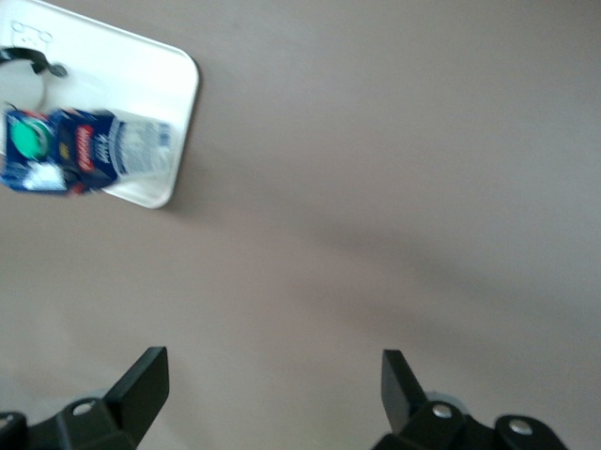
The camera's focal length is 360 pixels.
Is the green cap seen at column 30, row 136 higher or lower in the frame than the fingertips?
The green cap seen at column 30, row 136 is higher in the frame.
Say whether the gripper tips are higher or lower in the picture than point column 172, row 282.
In the picture, the gripper tips appear lower than point column 172, row 282.
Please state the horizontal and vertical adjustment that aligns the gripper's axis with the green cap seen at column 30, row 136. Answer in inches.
Go 8.9 inches to the left and 4.7 inches up.
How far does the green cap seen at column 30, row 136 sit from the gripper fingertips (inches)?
The gap is 12.1 inches.
